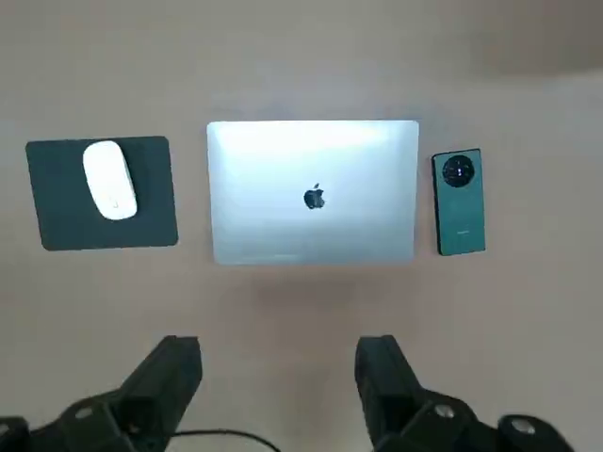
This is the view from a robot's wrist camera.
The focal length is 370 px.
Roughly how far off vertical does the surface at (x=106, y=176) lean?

85°.

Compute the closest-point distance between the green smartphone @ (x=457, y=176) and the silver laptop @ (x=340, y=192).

0.023 metres.

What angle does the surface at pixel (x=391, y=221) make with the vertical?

89°.

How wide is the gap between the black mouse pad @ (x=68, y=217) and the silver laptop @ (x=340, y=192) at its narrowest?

0.055 metres.

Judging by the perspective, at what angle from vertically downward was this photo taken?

10°.

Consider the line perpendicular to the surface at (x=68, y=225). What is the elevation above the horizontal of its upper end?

90°.

